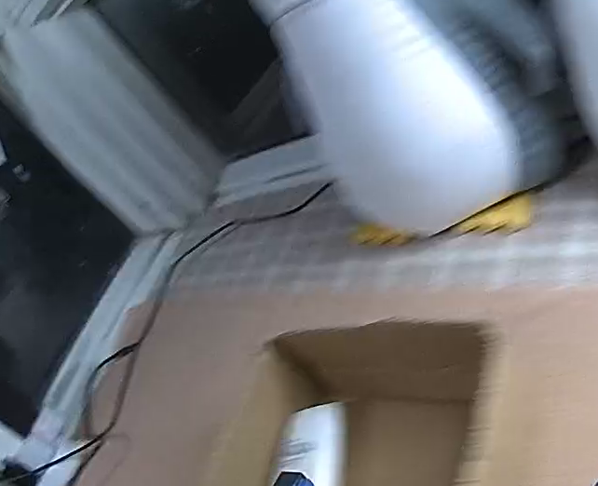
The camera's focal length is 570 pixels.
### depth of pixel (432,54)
Approximately 13.3 inches

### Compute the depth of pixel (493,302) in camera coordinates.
Approximately 13.6 inches

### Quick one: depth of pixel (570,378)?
Approximately 10.7 inches

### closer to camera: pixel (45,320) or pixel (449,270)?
Pixel (449,270)

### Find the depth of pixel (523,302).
Approximately 13.0 inches

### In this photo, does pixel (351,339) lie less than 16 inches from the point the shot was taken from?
Yes

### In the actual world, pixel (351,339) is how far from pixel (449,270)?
Approximately 4.4 inches

